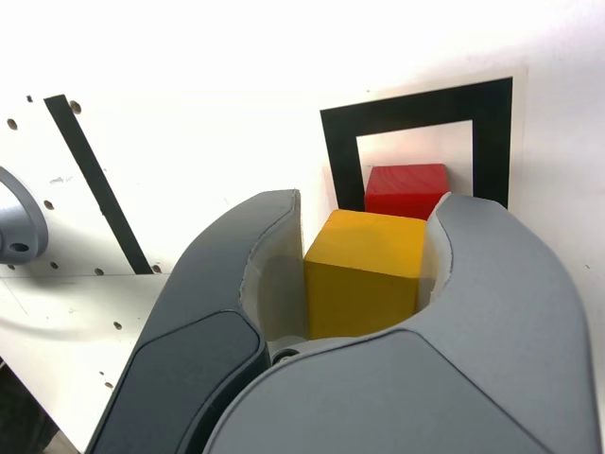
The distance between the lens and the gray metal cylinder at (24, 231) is 30.8 centimetres.
